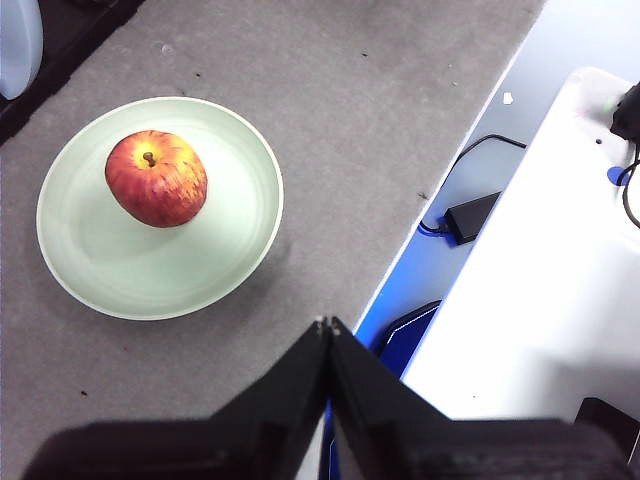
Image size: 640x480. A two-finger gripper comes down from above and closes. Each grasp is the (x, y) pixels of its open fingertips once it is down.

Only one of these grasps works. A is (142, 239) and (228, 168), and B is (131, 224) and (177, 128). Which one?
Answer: B

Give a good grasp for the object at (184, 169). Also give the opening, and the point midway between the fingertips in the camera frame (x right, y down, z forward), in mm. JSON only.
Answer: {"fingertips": [[100, 174], [212, 181]], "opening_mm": 87, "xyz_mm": [-133, -49, 356]}

